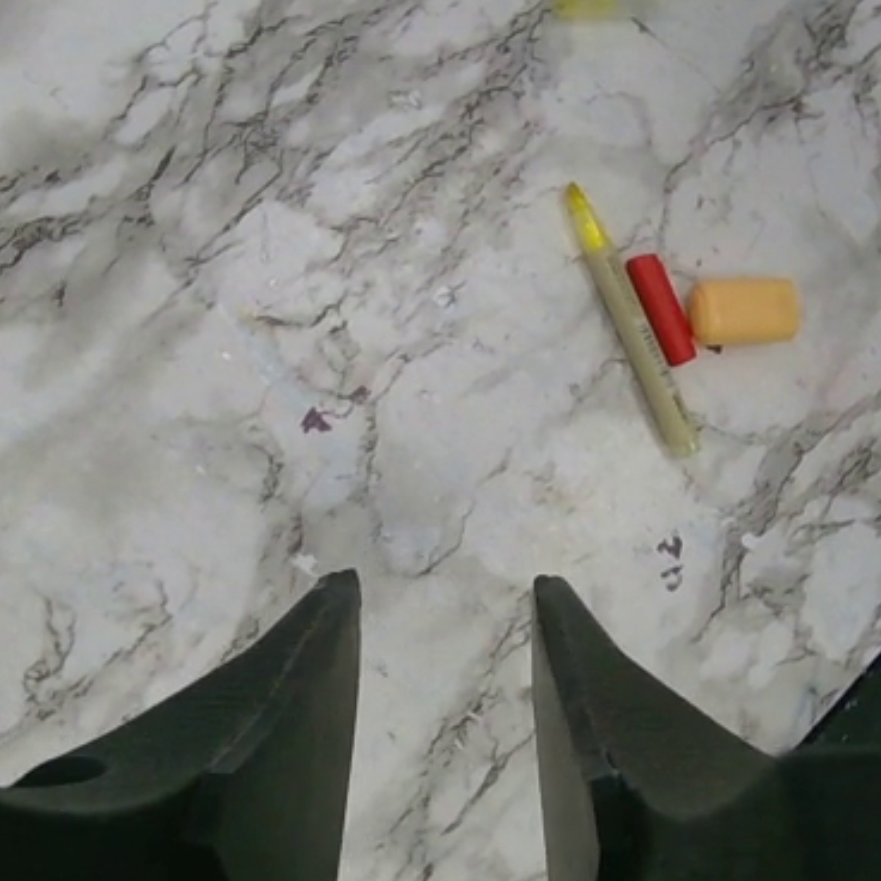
> In a horizontally flipped copy of this photo, which side would the orange pen cap seen at (745, 312) be on compared with the small yellow cap seen at (594, 1), right or left?
a. left b. right
a. left
> With the photo rotated by one half turn, is the orange pen cap seen at (745, 312) to the right or left of the small yellow cap seen at (594, 1)?
a. right b. left
b. left
> Suppose the photo is turned upside down. Does the small yellow cap seen at (594, 1) end up nearer the top than the red pen cap seen at (661, 307)?
a. no b. yes
a. no
